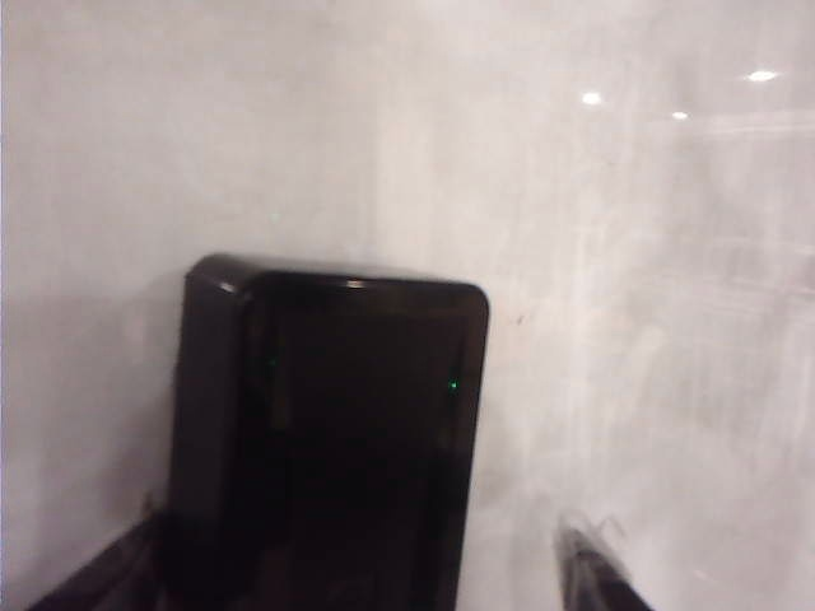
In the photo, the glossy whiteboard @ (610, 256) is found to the right of the gripper.
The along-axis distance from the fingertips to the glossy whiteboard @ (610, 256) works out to 9.3 cm.
